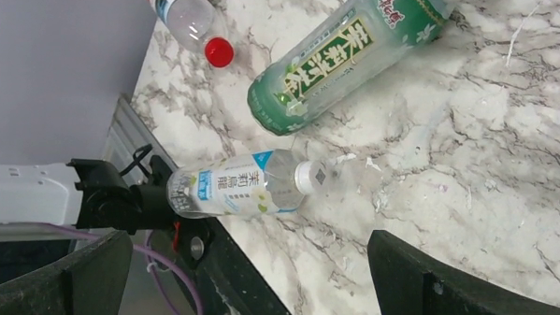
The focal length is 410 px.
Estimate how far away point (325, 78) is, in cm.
32.8
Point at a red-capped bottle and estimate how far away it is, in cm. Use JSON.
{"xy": [189, 16], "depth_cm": 49.9}
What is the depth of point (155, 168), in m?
0.624
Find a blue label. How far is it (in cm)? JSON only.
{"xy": [203, 186], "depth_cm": 43.2}
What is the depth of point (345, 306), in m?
0.367
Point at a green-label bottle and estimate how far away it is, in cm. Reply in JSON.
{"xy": [393, 15], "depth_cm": 27.9}
